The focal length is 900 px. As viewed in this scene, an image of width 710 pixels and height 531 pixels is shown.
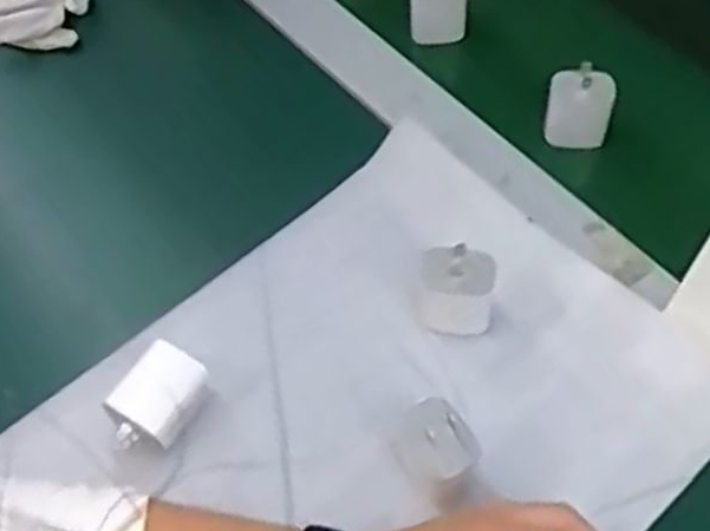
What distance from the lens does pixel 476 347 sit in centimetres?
52.9

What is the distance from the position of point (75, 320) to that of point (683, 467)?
18.02 inches

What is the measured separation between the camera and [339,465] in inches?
19.91

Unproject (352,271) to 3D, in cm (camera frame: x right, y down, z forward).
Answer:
(-0.2, 0.4, 55.0)

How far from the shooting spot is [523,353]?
52.4cm

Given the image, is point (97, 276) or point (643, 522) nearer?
point (643, 522)

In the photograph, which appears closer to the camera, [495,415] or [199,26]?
[495,415]

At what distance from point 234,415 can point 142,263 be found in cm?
22.5

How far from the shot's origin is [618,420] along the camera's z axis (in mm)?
495

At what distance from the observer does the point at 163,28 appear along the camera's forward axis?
654 mm

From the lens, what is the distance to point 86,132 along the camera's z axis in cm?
67.3

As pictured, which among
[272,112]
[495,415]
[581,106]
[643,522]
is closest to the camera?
[643,522]

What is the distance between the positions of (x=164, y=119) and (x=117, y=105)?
37 mm

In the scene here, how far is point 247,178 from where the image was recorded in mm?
682

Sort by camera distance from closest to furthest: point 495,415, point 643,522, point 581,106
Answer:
point 643,522
point 495,415
point 581,106

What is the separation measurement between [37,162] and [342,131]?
0.230 m

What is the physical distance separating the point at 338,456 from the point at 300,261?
119 mm

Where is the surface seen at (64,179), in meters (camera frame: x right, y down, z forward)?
(-0.220, -0.065, 0.682)

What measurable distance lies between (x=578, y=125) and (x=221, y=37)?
0.851ft

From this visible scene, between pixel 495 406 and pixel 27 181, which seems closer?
pixel 495 406

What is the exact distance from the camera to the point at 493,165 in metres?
0.594

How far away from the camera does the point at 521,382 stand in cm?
51.8

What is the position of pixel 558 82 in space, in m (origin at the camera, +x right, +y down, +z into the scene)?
(0.134, -0.122, 0.590)
